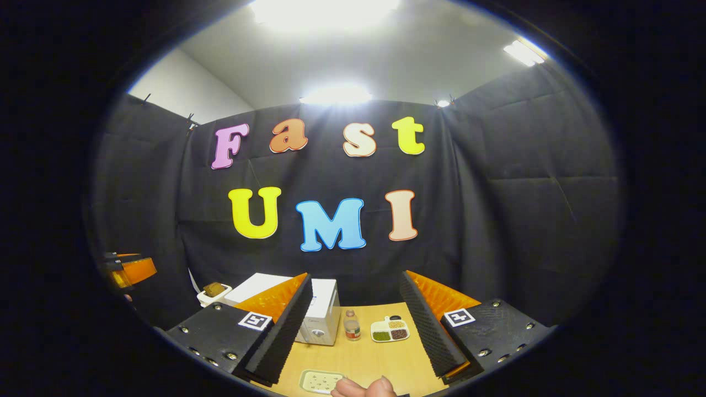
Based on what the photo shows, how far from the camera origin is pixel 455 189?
3.023 ft

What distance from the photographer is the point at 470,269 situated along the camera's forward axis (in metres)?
0.74

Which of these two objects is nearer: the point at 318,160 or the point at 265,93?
the point at 318,160

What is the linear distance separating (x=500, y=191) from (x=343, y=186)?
0.83 meters

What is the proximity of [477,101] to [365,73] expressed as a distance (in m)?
2.00

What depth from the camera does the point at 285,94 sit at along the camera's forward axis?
2275 millimetres

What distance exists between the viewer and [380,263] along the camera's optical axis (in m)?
0.87

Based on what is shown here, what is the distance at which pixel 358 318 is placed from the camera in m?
0.66

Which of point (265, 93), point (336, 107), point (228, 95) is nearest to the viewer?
point (336, 107)

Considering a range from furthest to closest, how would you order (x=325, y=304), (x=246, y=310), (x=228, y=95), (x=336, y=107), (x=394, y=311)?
(x=228, y=95) > (x=336, y=107) > (x=394, y=311) > (x=325, y=304) > (x=246, y=310)

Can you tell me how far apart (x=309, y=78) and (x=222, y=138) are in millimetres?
1957

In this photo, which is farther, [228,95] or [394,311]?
[228,95]

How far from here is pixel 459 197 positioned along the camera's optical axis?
913mm

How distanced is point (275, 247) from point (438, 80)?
3.11 meters

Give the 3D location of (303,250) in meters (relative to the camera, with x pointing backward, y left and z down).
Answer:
(-0.852, 0.263, 0.283)

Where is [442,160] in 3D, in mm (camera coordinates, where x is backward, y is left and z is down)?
(-951, -536, -285)

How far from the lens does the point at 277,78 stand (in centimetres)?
183.8

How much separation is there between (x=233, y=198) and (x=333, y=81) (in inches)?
96.01

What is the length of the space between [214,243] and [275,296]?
110.3 centimetres

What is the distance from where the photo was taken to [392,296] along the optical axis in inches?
33.26

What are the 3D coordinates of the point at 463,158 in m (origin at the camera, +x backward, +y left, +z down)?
(-0.898, -0.666, -0.301)

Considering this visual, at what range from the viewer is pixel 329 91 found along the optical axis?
7.652 feet

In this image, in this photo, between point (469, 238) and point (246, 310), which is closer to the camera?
point (246, 310)
